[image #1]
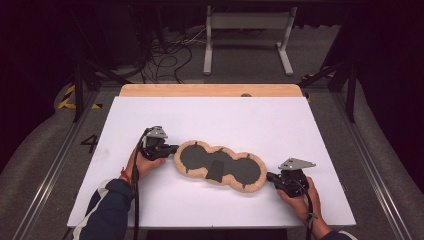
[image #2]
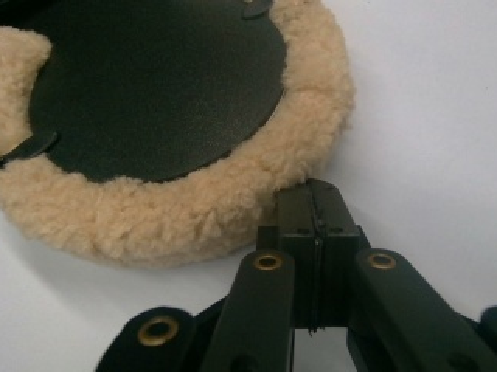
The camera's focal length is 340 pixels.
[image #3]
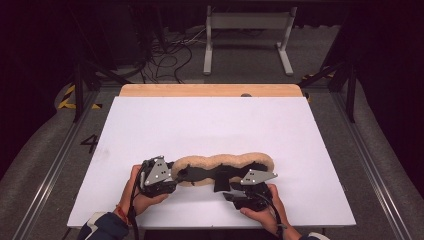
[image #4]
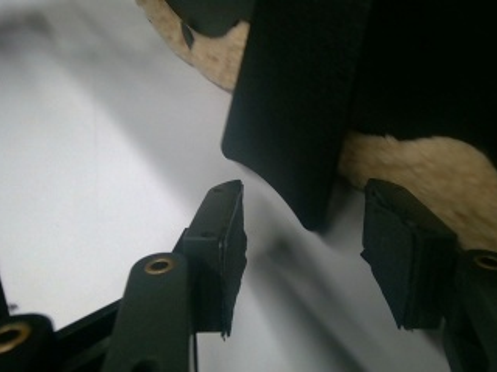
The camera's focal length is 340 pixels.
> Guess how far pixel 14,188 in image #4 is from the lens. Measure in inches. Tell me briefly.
Maybe 6.1 inches.
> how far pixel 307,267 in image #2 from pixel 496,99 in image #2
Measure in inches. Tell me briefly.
4.6 inches or so.
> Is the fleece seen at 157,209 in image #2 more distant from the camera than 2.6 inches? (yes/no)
Yes
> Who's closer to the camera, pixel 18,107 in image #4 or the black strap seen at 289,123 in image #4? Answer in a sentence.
The black strap seen at 289,123 in image #4 is closer.
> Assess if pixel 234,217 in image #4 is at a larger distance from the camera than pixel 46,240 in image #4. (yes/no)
No
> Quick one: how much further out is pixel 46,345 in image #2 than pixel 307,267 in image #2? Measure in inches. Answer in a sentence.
The gap is 1.4 inches.
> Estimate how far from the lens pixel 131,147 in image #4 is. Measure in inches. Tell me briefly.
Looks like 6.0 inches.
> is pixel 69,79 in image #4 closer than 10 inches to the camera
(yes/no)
Yes
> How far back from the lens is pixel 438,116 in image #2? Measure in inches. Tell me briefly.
5.0 inches, roughly.
